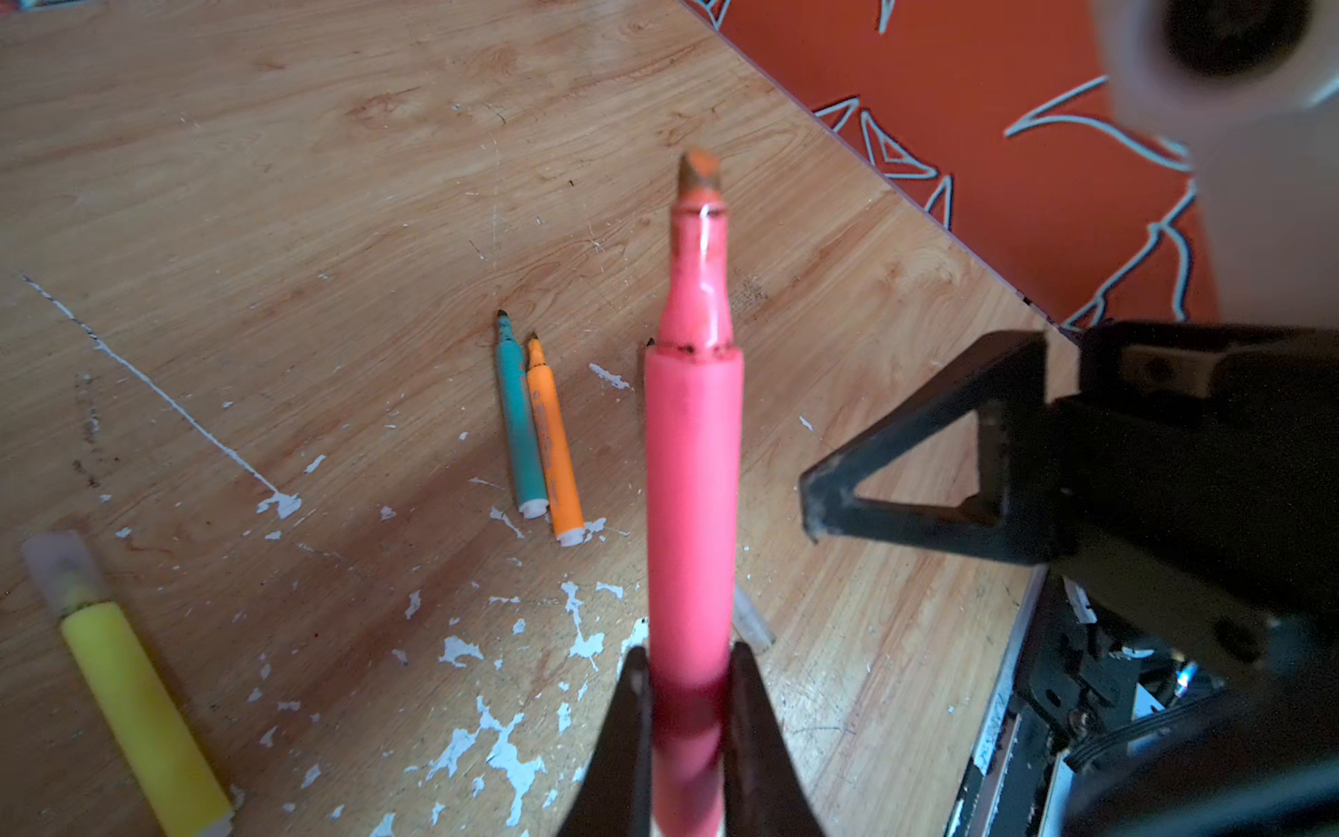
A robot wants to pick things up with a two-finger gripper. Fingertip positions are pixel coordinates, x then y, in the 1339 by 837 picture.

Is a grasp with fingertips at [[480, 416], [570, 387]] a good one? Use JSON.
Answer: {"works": true}

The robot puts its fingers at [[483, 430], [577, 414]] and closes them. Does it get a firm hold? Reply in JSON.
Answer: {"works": true}

